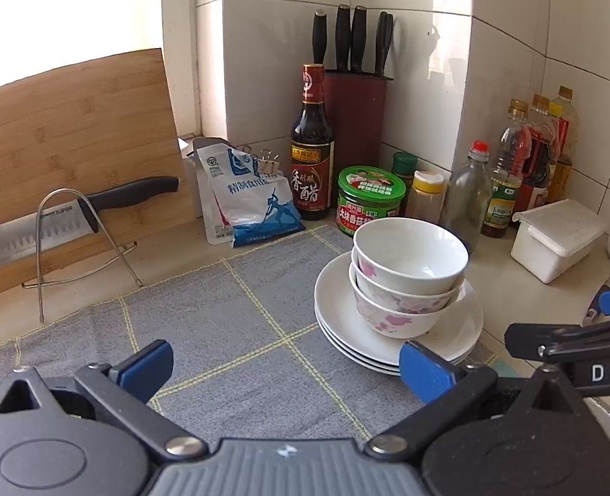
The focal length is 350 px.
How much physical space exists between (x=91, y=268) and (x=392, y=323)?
1.323ft

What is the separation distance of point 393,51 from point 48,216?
55.7 cm

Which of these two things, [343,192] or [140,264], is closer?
[140,264]

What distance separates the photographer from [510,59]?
0.457m

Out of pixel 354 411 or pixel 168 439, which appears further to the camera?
pixel 354 411

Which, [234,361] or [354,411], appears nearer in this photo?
[354,411]

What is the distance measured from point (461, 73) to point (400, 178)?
0.642 feet

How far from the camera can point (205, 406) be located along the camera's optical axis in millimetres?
279

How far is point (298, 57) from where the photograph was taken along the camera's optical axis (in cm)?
51.9

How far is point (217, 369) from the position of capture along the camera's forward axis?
0.315m

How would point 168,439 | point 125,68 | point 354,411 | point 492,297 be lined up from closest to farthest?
point 168,439, point 354,411, point 125,68, point 492,297

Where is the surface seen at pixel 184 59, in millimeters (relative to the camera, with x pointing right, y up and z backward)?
(-197, 318, -497)

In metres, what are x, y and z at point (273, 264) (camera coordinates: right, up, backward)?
(-0.041, -0.021, -0.457)

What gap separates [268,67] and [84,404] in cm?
53.8

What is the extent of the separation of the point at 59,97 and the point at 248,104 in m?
0.291

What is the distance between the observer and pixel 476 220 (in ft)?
1.491

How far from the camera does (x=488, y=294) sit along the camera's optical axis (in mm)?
421

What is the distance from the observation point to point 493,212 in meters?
0.519

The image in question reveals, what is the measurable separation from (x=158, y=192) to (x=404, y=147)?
394 mm

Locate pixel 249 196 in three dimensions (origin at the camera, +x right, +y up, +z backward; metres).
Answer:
(-0.078, 0.073, -0.483)

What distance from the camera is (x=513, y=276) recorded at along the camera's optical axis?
45.6 cm

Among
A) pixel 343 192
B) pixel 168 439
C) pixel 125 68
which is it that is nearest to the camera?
pixel 168 439

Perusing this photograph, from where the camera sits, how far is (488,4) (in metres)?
0.369
